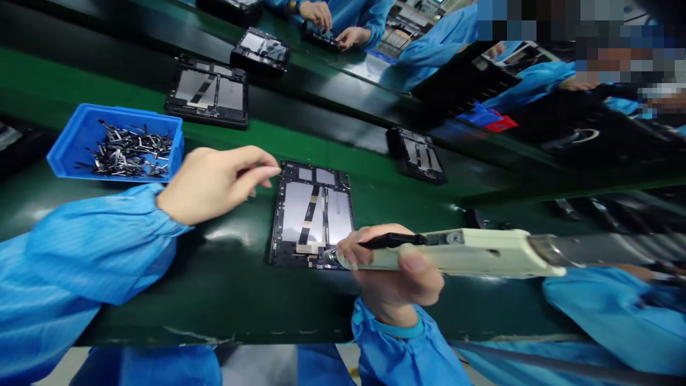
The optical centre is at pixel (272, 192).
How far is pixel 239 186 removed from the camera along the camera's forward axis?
153 mm

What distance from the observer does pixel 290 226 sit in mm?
268

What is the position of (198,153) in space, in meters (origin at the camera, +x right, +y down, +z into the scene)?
(-0.061, -0.043, 0.139)

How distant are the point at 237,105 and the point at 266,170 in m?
0.312

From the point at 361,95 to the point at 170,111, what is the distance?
29.41 inches

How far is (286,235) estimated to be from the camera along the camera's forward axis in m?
0.257

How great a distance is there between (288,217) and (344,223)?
0.358 feet

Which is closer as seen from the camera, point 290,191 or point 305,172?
point 290,191

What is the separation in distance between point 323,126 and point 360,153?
0.523 ft

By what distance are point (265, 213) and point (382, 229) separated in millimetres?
183

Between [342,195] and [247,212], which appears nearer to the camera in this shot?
[247,212]

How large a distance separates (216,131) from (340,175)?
299 millimetres

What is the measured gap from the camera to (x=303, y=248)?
0.848ft

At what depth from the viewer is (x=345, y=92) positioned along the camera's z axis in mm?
666

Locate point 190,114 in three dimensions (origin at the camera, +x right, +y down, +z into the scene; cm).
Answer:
(-15.7, -20.0, 32.3)

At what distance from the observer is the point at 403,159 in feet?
1.586

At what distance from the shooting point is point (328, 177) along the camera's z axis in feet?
1.129

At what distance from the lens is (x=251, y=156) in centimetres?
14.6

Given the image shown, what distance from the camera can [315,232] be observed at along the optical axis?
0.278 meters

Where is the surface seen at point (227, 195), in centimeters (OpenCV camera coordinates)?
(-3.8, 0.3, 14.2)
